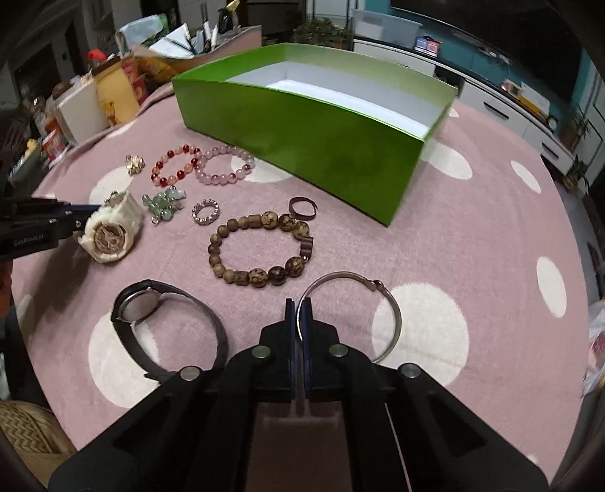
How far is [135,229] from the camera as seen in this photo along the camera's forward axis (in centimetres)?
15.4

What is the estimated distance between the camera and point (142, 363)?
96 millimetres

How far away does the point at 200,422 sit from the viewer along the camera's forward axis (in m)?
0.054

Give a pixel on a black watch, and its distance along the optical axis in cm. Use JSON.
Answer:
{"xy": [152, 314], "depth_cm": 12.7}

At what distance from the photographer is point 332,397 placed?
6.6 centimetres

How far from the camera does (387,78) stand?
23.4 centimetres

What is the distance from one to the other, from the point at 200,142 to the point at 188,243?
0.138 metres

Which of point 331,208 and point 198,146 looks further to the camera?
point 198,146

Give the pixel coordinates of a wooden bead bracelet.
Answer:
[260,250]

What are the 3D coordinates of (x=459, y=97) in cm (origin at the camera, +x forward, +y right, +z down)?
(112.2, 115.4, -106.9)

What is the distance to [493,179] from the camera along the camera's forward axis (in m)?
0.204

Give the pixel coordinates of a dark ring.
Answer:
(302, 207)

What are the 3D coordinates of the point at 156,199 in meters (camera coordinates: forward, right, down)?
(0.169, -0.122, -0.040)

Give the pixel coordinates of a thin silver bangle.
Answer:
[388,303]

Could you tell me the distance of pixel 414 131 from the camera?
0.789 feet

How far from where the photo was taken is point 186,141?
23.2 centimetres

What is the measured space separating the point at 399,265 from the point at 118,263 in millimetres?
214

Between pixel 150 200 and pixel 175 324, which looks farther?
pixel 150 200

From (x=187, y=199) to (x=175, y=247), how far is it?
0.048 m

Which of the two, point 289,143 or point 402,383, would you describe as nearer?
point 402,383
